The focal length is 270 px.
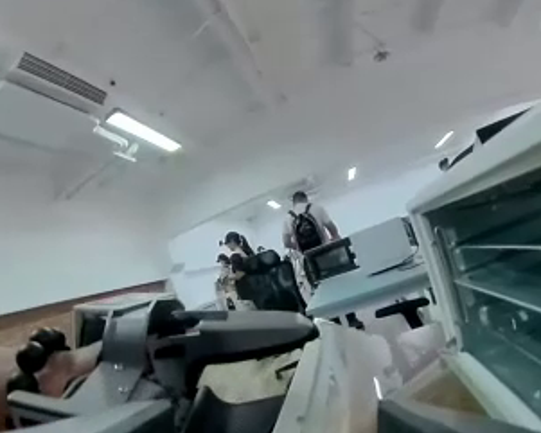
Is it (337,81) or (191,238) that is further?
(191,238)

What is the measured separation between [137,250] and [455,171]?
4492 millimetres

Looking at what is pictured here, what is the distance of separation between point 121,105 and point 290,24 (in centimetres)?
209.8

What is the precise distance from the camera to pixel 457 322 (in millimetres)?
314

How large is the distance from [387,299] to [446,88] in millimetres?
4209

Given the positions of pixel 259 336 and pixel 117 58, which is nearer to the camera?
pixel 259 336

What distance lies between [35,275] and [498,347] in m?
3.63

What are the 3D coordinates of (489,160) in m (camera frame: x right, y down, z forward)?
(0.142, -0.042, 0.151)

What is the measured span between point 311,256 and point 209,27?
8.234 ft

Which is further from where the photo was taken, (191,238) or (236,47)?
(191,238)

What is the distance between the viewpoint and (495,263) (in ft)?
0.95

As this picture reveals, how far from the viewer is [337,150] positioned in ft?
13.49

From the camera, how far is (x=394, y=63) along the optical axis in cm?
386.9

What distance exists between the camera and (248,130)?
4368 millimetres

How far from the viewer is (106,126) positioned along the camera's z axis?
2.44 m

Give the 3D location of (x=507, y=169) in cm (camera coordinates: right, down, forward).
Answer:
(14.8, -3.6, 14.1)

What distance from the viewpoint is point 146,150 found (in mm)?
3908

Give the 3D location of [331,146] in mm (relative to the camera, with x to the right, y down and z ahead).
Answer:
(924, -1085, 4130)

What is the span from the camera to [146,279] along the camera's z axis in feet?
13.01

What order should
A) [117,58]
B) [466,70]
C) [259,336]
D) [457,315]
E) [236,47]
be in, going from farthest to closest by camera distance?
[466,70] → [236,47] → [117,58] → [457,315] → [259,336]

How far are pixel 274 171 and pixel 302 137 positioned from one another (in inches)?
27.07

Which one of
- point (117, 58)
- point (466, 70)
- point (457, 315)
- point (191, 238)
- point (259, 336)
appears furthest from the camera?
point (191, 238)

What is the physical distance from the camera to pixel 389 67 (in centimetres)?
389.8
